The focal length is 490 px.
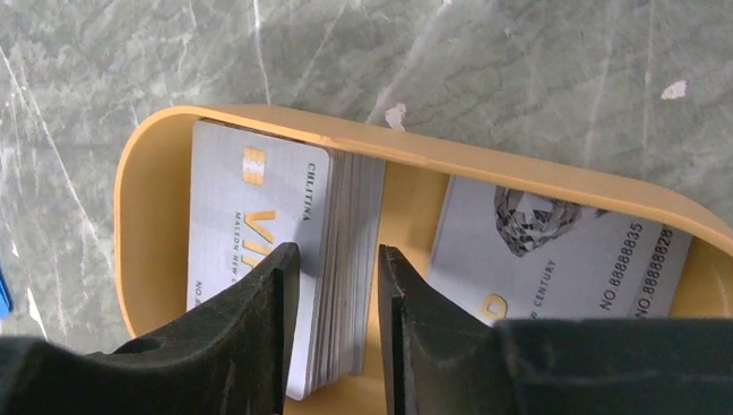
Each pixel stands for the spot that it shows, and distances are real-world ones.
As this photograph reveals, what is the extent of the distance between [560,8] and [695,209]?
0.203ft

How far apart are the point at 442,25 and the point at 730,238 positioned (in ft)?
0.302

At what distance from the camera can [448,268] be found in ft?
0.523

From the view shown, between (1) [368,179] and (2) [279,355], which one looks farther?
(1) [368,179]

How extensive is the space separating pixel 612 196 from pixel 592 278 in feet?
0.147

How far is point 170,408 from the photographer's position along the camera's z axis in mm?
54

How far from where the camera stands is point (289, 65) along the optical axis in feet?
0.567

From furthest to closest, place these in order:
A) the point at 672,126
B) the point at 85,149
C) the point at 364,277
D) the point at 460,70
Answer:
the point at 85,149
the point at 364,277
the point at 460,70
the point at 672,126

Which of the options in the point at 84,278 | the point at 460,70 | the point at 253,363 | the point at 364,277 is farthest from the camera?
the point at 84,278

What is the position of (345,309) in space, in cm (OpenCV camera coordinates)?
(-0.7, 3.4, 16.6)

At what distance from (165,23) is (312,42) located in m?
0.072

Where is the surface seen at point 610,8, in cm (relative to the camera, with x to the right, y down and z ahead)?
(6.3, -5.1, 12.5)

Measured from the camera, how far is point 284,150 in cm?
14.3

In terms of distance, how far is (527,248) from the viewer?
0.146 metres

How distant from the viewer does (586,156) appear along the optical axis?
13.6 centimetres

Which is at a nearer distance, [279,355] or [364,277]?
[279,355]

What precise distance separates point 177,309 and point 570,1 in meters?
0.167

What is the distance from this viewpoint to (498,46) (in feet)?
0.459

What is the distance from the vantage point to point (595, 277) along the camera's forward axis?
0.455 feet

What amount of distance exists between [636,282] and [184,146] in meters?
0.145

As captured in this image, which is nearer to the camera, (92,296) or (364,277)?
(364,277)

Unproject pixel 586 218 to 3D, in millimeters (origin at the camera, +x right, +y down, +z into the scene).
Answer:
(61, 3, 137)

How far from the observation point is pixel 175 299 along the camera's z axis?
0.607 ft
